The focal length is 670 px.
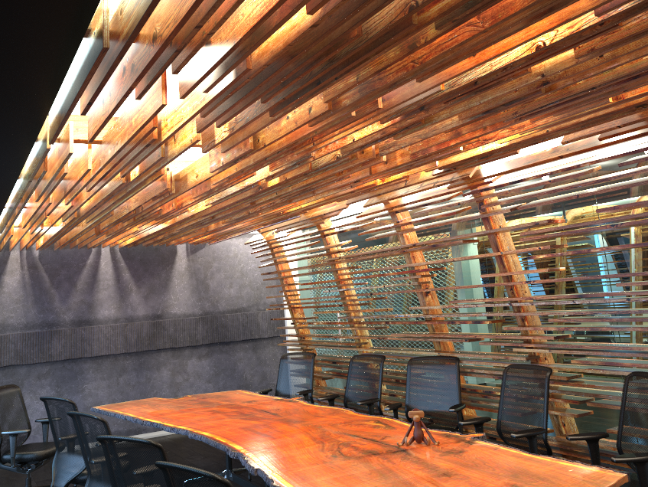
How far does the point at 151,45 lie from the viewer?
2647mm

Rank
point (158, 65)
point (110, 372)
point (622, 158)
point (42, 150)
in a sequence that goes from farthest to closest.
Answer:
1. point (110, 372)
2. point (622, 158)
3. point (42, 150)
4. point (158, 65)

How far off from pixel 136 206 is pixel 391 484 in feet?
12.3

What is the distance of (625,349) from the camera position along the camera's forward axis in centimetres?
523

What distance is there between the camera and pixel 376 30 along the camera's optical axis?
2.58m

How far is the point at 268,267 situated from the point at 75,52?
30.4 feet

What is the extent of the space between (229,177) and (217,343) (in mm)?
6496

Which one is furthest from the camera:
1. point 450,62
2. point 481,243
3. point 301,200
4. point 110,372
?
point 110,372

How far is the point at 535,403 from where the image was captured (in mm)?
5620

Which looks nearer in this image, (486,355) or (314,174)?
(314,174)

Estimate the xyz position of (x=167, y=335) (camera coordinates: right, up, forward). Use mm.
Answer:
(-2516, -1444, 11031)

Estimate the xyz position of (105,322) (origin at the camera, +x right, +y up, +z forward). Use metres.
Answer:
(-3.39, -1.21, 10.61)

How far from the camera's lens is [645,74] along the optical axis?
3472 mm

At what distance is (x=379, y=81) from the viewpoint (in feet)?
10.8

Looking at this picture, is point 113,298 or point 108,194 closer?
point 108,194

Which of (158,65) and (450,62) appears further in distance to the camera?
(450,62)

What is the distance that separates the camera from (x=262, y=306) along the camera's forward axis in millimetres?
11895

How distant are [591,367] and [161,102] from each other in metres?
4.18

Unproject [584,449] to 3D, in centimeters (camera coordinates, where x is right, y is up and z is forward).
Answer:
(216, -169, 594)

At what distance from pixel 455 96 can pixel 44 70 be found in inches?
82.0

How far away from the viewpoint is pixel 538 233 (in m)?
5.58

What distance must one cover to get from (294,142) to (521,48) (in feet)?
5.74

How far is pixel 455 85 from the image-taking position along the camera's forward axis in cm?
342
